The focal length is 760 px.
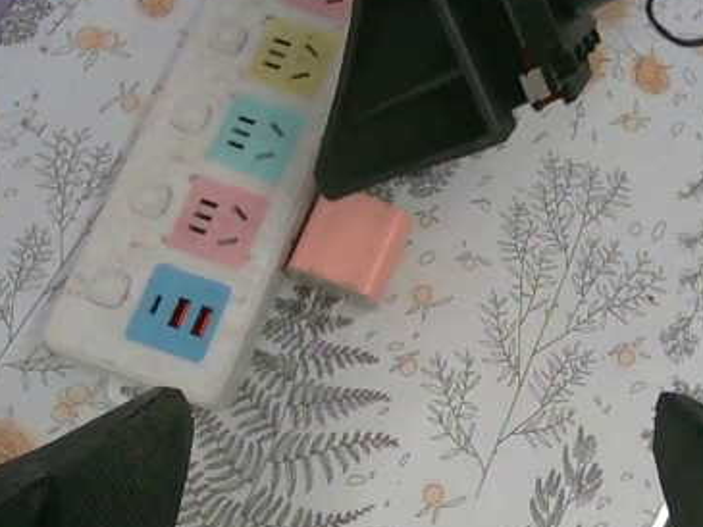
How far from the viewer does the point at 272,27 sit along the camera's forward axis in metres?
0.354

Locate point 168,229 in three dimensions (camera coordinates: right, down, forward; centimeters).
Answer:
(-7.6, -1.4, 32.5)

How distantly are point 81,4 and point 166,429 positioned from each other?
1.053 ft

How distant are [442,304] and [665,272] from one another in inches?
4.22

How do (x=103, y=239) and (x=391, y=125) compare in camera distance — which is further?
(x=103, y=239)

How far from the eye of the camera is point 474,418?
0.326m

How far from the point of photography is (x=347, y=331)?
1.116 ft

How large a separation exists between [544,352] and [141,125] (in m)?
0.218

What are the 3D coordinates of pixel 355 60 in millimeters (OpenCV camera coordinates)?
(2, -65, 248)

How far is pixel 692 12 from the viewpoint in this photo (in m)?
0.387

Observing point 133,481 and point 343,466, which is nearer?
point 133,481

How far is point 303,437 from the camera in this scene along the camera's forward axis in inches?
12.84

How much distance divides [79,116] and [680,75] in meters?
0.298

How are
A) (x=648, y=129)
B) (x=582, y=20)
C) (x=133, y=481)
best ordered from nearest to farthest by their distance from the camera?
(x=133, y=481) → (x=582, y=20) → (x=648, y=129)

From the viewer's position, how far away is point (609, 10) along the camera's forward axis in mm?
388

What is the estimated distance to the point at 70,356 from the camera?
12.32 inches

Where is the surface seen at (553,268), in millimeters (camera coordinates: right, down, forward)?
(95, 2, 346)

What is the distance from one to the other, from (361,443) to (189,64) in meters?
0.185

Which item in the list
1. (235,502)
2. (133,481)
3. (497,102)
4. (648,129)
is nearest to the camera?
(133,481)

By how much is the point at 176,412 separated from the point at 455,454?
0.671 feet

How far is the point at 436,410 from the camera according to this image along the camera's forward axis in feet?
1.076

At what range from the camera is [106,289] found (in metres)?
0.317

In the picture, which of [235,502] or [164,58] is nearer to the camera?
[235,502]
